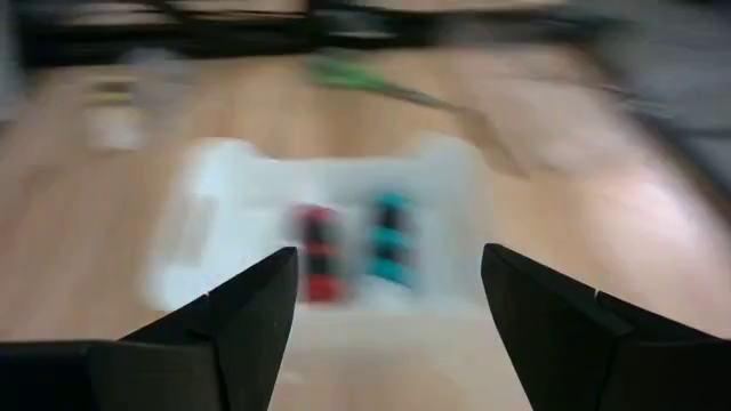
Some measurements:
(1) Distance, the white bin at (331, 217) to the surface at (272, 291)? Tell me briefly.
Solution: Around 0.234 m, point to point.
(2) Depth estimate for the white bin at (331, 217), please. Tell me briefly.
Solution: Roughly 0.315 m.
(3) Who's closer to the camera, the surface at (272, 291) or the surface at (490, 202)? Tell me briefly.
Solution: The surface at (272, 291), by the look of it.
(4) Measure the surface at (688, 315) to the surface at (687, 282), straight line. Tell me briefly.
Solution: Estimated: 0.031 m.
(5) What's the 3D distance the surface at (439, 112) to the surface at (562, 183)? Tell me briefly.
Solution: I get 0.153 m.
